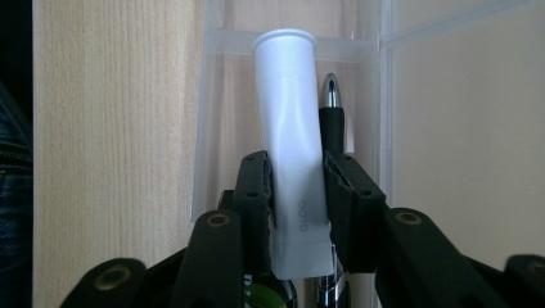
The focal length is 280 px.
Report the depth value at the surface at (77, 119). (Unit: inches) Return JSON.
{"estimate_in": 4.8}

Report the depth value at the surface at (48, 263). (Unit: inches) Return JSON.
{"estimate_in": 4.6}

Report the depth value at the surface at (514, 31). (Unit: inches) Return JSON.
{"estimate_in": 5.5}

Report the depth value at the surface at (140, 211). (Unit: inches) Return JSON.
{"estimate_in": 4.8}

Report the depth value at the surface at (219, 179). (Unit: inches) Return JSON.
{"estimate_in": 4.9}

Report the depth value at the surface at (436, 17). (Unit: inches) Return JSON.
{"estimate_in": 5.3}

